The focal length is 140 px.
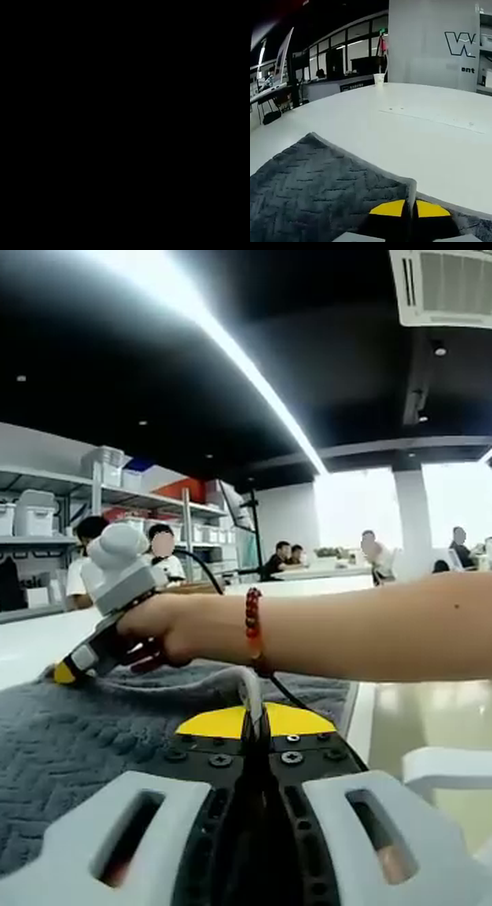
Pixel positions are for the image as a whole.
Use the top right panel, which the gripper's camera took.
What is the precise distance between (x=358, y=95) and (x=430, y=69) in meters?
2.05

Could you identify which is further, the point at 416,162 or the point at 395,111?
the point at 395,111

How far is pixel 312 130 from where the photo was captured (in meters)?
0.33

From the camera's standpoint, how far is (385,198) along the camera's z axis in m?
0.12

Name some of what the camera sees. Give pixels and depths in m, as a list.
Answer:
- paper cup [379, 78]: 0.866 m
- table [465, 150]: 0.182 m
- towel [305, 197]: 0.130 m

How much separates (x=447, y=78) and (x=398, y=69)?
923 mm

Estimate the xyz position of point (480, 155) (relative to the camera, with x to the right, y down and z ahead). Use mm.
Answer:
(167, 51, 163)

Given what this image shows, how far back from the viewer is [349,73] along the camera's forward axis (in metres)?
2.75

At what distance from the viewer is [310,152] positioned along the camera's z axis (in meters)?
0.21

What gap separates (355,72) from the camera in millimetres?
2878

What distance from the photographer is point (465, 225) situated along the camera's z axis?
0.07 m

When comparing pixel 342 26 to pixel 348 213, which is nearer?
pixel 348 213

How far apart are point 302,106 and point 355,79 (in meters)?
1.81

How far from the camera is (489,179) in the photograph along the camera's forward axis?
117mm

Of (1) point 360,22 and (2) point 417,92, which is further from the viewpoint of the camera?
(1) point 360,22

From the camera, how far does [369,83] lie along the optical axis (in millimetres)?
2584

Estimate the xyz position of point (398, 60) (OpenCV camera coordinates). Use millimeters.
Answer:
(454, -1144, 2413)

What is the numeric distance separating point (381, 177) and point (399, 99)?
40.2 centimetres
